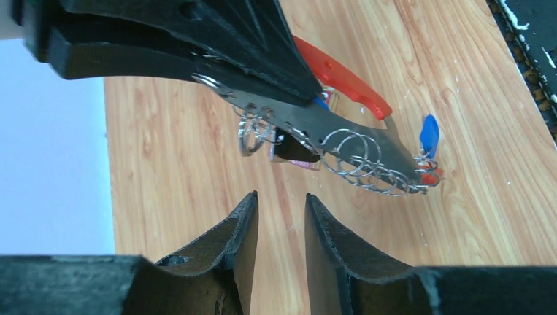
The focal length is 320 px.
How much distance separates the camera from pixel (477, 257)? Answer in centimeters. 26.2 centimeters
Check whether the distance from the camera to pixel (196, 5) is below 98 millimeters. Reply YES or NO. NO
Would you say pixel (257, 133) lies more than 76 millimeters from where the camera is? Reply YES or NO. YES
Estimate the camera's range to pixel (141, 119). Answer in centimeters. 62.7 centimeters
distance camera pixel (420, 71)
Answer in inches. 12.1 inches
